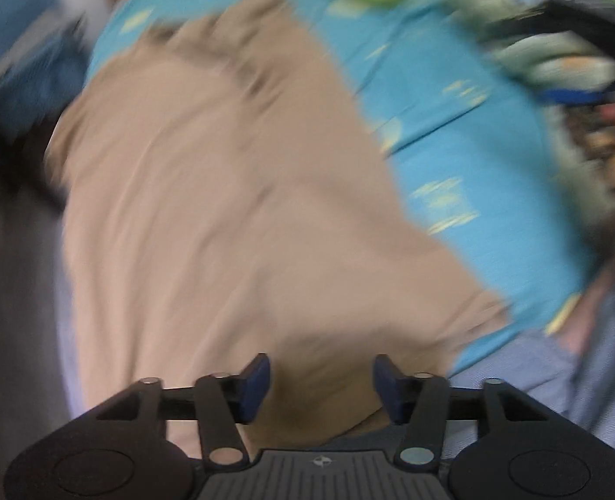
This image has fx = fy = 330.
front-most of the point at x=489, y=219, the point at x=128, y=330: The point at x=128, y=330
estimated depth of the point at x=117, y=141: 36 cm
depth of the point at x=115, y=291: 26 cm
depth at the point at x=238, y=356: 23 cm
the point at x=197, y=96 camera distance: 37 cm
